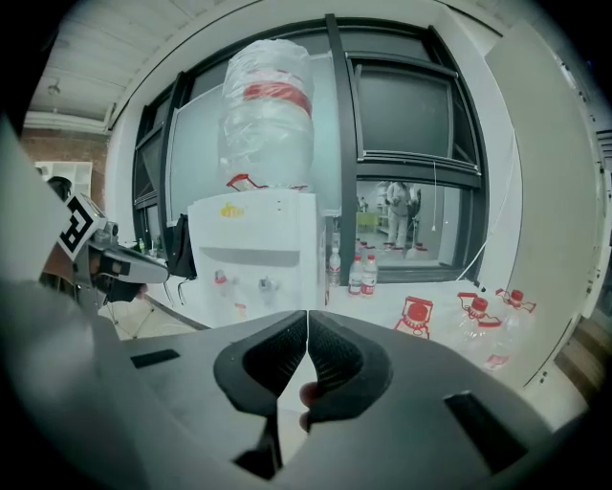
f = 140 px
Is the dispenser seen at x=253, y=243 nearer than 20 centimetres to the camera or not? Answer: No
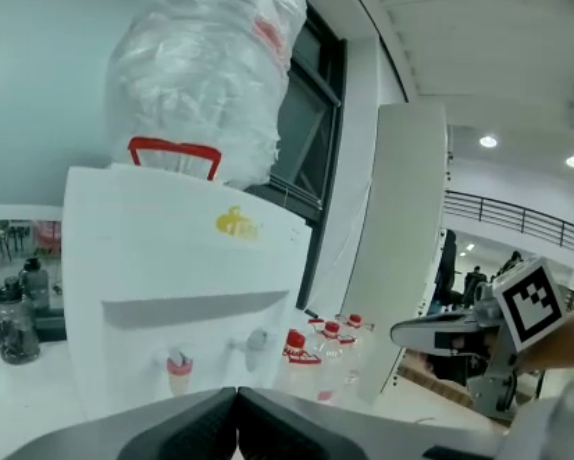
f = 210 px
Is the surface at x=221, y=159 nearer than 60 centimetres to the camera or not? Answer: Yes
